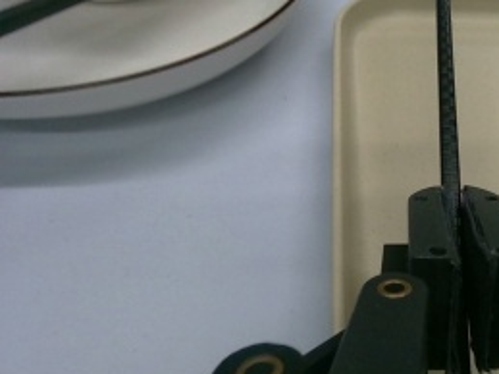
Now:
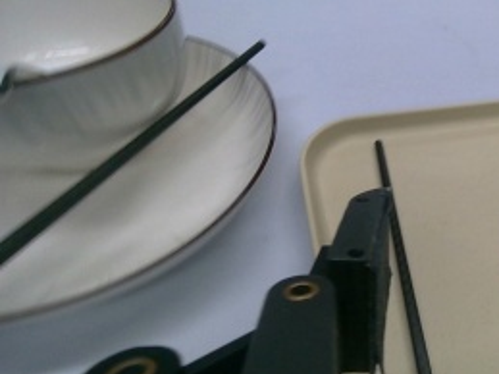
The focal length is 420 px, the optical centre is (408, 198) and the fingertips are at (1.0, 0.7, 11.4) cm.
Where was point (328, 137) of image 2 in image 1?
[371, 7]
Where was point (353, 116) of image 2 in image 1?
out of view
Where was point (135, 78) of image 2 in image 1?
out of view
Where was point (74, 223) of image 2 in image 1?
[82, 48]
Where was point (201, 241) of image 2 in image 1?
[212, 66]
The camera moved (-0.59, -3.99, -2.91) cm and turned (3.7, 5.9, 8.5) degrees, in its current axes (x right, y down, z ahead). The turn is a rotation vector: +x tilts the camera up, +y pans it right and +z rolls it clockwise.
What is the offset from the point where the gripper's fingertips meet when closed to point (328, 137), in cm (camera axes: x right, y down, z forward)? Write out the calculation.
In image 1: (371, 7)
Lens distortion: small
Corrected for the turn = (371, 7) rotated by (-3.7, -5.9, -8.5) degrees = (303, 46)
Disparity in y = 46 − 137 = -91 px
Pixels from centre = 46 − 198 = -152 px
Depth = (focal length × move down − pixels from centre × move ahead) ÷ disparity = (420 × (-3.99) − (-152) × (-2.91)) ÷ (-91) = (-1675.8 − 442.32) ÷ (-91) = -2118.12 ÷ (-91) = 23.3 cm
Right of the camera = (x − centre x) × depth ÷ focal length = (328 − 408) × 23.3 ÷ 420 = -4.4 cm
Down from the camera = (y − centre y) × depth ÷ focal length = (137 − 198) × 23.3 ÷ 420 = -3.4 cm
Offset = (right, down, depth) − fingertips = (-4.4, -3.4, 23.3) − (1.0, 0.7, 11.4) = (-5.4, -4.1, 11.9) cm
Between the fingers? no
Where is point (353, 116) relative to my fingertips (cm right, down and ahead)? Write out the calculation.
In image 1: out of view, so can't triangulate
Depth by eye ≈ 23.5 cm
Right of the camera = (x − centre x) × depth ÷ focal length = (353 − 408) × 23.5 ÷ 420 = -3.1 cm
Down from the camera = (y − centre y) × depth ÷ focal length = (116 − 198) × 23.5 ÷ 420 = -4.6 cm
Offset = (right, down, depth) − fingertips = (-3.1, -4.6, 23.5) − (1.0, 0.7, 11.4) = (-4.1, -5.3, 12.1) cm
Between the fingers? no
